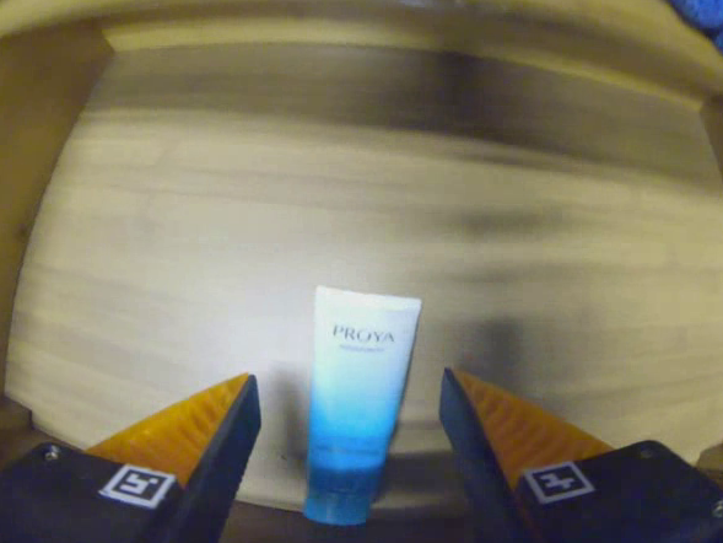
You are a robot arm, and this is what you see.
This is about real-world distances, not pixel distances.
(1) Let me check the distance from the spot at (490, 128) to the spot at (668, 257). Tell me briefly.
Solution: My estimate is 15.9 cm.
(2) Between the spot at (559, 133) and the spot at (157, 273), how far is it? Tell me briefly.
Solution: 27.0 cm
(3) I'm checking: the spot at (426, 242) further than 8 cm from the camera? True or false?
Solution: true
